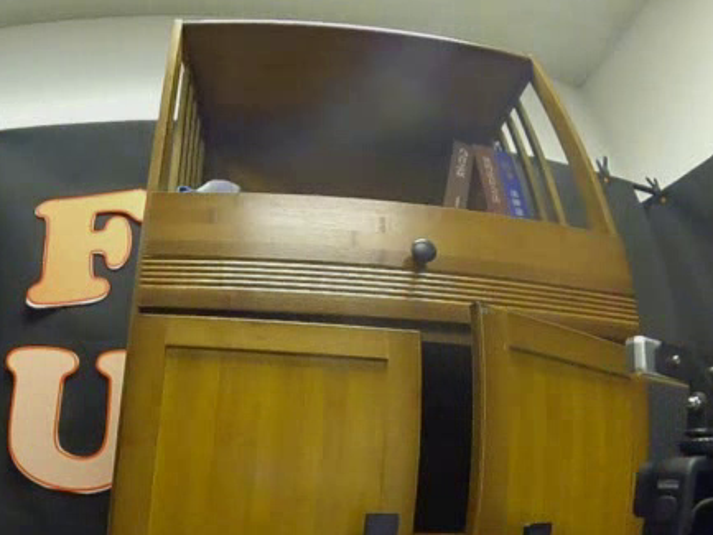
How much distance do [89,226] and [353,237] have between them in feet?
2.381

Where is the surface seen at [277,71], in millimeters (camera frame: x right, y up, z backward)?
(-108, 403, -893)

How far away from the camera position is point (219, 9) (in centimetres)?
232.1

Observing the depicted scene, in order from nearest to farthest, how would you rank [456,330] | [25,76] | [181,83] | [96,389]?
[456,330]
[181,83]
[96,389]
[25,76]

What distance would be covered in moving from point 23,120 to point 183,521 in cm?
131.1

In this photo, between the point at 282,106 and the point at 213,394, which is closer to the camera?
the point at 213,394

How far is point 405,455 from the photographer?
471 millimetres

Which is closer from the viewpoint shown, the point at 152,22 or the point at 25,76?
the point at 25,76

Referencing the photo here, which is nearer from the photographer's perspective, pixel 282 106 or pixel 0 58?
pixel 282 106

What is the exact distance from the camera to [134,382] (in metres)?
0.440

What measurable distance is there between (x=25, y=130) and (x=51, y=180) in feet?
0.848

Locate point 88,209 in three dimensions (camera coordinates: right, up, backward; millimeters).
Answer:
(-568, 165, -1046)

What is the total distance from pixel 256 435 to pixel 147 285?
198 mm

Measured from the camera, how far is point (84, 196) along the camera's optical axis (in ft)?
3.501

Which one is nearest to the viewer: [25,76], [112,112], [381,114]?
[381,114]

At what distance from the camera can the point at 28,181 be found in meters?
1.075

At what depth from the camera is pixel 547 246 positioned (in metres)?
0.610

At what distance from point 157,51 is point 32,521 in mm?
2086

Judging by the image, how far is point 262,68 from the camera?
2.894 feet

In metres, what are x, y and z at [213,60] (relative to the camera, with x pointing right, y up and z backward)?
(-0.210, 0.426, -0.852)

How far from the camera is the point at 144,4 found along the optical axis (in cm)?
221.3

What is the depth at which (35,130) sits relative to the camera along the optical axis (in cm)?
117.7

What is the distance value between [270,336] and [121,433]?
0.575ft
